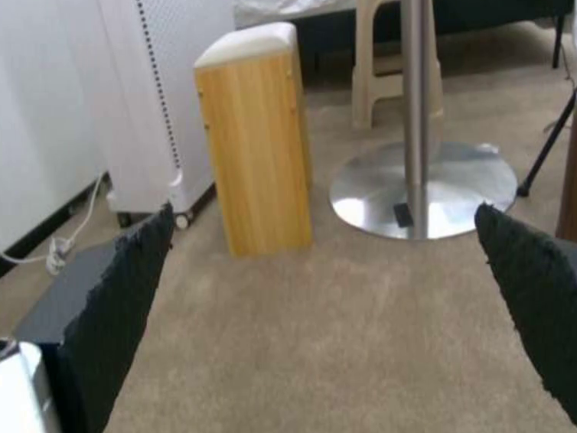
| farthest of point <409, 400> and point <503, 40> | point <503, 40> |
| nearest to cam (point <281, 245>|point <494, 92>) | point <281, 245> |
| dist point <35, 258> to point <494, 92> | 1.96 meters |
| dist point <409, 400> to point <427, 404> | 0.03 meters |
